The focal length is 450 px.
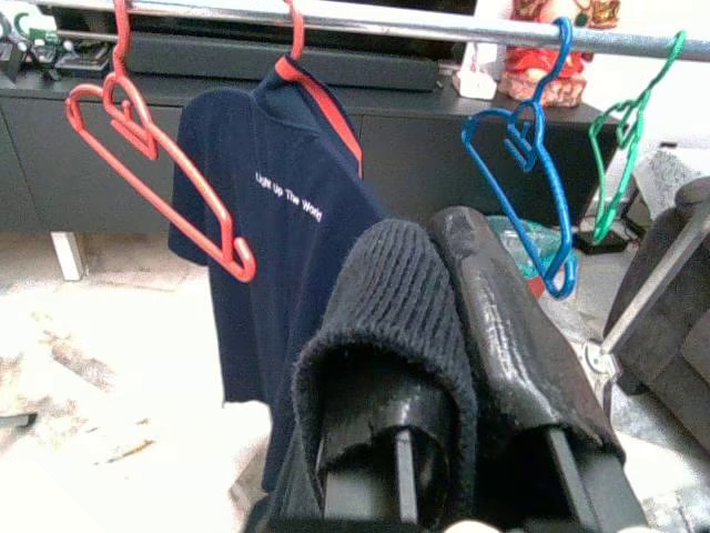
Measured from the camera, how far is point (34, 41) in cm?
108.5

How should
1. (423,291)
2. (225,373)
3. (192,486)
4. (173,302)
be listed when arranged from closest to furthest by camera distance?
(423,291), (225,373), (192,486), (173,302)

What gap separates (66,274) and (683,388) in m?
1.540

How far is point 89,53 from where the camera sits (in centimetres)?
106.1

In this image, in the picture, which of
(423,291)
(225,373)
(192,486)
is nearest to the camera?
(423,291)

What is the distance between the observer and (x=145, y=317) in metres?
1.168

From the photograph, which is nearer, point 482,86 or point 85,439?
point 85,439

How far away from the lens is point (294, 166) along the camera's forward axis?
380 mm

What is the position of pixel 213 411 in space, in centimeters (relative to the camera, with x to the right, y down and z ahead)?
(-31.4, 33.6, 97.8)

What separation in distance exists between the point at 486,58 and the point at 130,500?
4.383ft

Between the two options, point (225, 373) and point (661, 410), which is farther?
point (661, 410)

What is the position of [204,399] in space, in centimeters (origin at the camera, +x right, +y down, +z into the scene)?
(-34.0, 31.6, 99.7)

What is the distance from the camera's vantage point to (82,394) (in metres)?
0.966

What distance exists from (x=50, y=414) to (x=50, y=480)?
0.144 meters

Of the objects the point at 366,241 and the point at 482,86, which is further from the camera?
the point at 482,86

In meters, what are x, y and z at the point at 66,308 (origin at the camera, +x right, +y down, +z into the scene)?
(-0.753, 0.133, 1.155)

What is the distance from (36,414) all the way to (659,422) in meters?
1.421

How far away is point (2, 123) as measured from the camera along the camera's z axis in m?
0.891

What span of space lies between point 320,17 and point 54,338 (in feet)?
3.526

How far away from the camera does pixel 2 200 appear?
988 millimetres

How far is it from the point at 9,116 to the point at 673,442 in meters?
1.616

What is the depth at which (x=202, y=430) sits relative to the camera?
940 mm

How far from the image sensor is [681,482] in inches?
38.90
